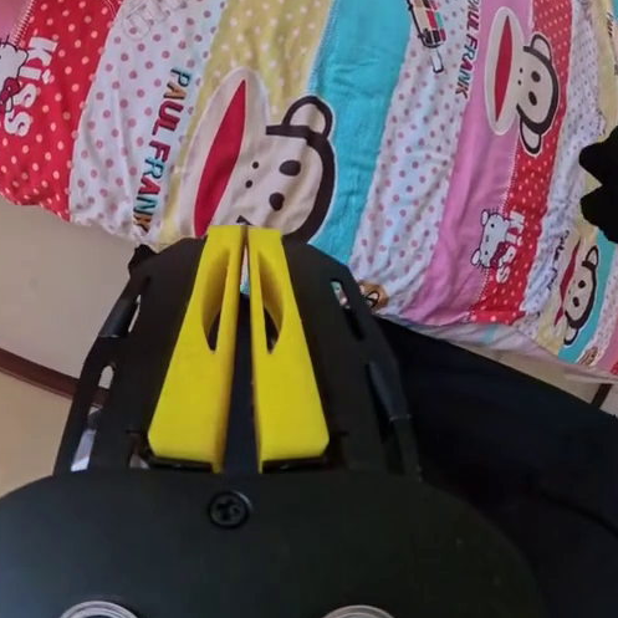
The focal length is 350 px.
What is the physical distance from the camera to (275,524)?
0.172ft

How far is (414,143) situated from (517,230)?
226mm

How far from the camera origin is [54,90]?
236 mm

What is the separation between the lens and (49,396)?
2.857ft

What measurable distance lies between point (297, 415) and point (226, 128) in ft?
1.052

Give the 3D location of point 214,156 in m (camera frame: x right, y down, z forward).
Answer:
(-0.091, -0.150, 0.314)

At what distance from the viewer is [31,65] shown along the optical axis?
0.220 meters

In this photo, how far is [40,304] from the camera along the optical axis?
876 mm

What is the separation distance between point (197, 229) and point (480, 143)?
15.33 inches

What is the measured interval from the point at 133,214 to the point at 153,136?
0.085m

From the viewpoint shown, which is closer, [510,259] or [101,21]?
[101,21]

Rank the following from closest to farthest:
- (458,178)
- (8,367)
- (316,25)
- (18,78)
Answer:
(18,78) < (316,25) < (458,178) < (8,367)

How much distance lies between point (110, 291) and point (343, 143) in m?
0.855

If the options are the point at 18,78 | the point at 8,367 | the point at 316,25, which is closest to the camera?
the point at 18,78

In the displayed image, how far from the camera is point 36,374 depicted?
0.894 metres

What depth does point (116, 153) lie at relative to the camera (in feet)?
0.938

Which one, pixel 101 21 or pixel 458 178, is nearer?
pixel 101 21

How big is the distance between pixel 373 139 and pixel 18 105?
398mm

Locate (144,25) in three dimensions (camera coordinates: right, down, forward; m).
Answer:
(-0.157, -0.280, 0.247)

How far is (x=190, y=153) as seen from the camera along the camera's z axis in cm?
30.7

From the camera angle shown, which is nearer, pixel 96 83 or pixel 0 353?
pixel 96 83

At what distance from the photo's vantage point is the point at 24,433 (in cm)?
72.4

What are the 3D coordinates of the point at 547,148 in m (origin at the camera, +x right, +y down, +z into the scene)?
(0.404, -0.233, 0.470)
